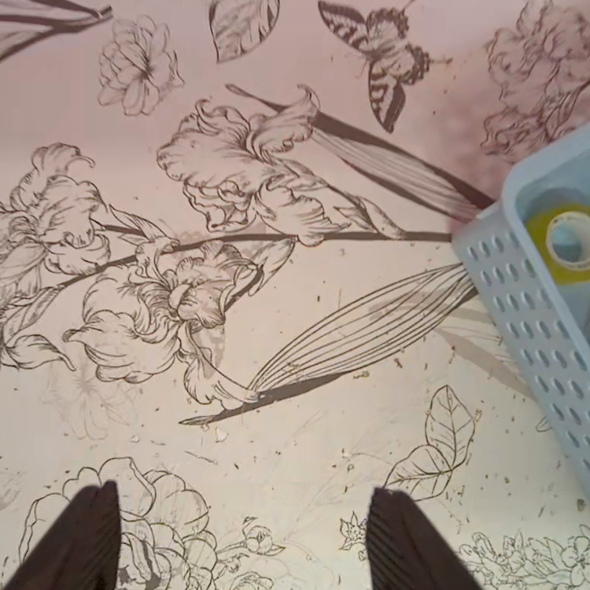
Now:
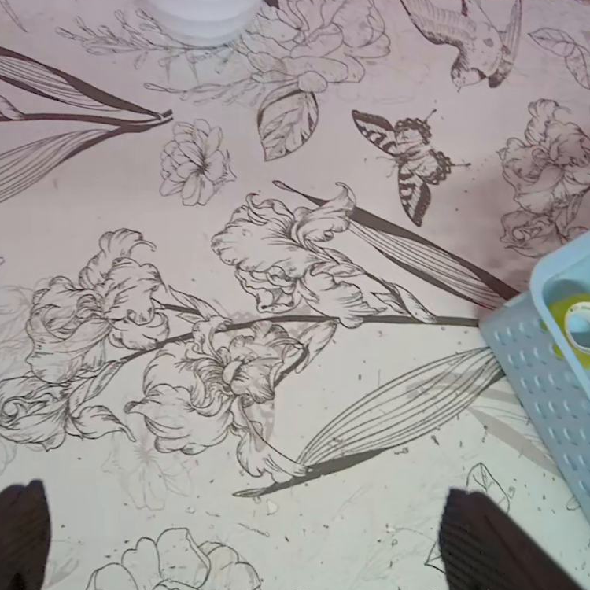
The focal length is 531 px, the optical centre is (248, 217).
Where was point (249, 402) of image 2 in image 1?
[198, 327]
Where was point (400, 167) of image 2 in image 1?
[372, 65]
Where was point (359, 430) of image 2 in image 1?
[317, 354]
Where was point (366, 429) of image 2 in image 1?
[323, 353]
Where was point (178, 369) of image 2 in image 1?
[121, 294]
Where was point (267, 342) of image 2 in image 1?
[217, 263]
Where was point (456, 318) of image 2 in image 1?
[427, 233]
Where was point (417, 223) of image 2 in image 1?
[388, 129]
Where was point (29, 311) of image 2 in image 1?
out of view
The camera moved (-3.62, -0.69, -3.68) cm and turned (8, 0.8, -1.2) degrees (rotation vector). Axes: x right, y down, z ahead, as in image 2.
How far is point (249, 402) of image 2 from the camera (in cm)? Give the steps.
Same point in image 1: (198, 327)
Lens distortion: small, but non-square pixels can throw off triangulation
Depth ≈ 33.7 cm
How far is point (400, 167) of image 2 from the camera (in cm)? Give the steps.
Same point in image 1: (372, 65)
Lens distortion: small, but non-square pixels can throw off triangulation
Depth ≈ 40.1 cm
